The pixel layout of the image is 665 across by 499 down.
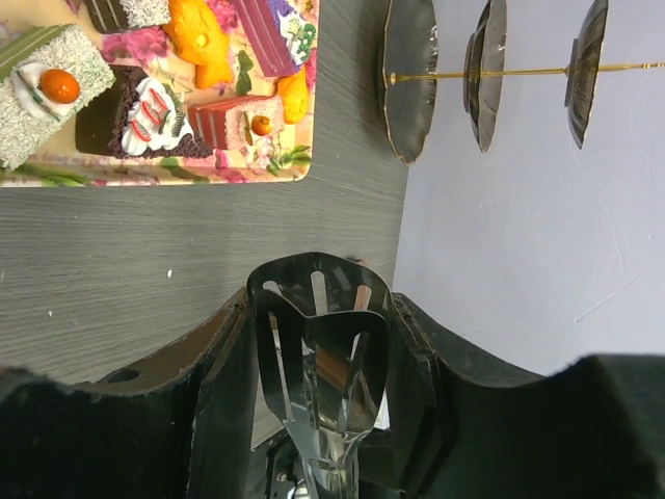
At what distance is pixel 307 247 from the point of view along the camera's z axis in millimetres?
449

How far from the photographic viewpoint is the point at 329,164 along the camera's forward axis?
46.7 cm

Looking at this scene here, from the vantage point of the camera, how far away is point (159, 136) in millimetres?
217

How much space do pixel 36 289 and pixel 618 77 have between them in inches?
30.83

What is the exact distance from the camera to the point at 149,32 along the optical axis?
0.780ft

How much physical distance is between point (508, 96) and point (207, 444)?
762mm

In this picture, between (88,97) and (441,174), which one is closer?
(88,97)

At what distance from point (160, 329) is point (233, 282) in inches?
3.05

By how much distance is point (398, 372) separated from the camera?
4.46 inches

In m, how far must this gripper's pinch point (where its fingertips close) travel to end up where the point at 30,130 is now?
0.138

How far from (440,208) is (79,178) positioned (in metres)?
0.635

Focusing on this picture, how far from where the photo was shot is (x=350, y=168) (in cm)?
51.9

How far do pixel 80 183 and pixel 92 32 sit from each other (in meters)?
0.079

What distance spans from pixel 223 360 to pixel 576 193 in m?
0.713

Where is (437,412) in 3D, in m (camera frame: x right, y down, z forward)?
(0.019, 0.030, 0.075)

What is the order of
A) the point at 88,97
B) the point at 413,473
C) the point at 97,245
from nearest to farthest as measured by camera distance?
1. the point at 413,473
2. the point at 88,97
3. the point at 97,245

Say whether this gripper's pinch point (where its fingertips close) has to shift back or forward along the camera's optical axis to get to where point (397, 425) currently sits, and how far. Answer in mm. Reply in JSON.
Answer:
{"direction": "back", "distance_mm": 36}

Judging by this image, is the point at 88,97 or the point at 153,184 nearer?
the point at 88,97

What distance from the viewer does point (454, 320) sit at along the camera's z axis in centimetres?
74.6

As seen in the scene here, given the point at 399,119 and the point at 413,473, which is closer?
the point at 413,473

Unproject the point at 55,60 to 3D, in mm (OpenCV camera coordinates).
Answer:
(-115, -79, 167)

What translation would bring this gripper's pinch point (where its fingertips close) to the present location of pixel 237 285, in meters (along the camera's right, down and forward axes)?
(-0.080, 0.011, 0.205)

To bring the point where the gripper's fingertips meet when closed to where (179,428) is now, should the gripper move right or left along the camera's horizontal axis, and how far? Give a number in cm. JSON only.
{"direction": "left", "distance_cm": 2.0}

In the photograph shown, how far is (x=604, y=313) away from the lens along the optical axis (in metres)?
0.644

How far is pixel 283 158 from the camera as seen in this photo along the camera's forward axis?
38.2 cm

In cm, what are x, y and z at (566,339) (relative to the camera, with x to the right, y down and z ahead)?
(38.5, 14.5, 66.8)

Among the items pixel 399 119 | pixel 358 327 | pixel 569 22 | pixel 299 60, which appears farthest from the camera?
pixel 569 22
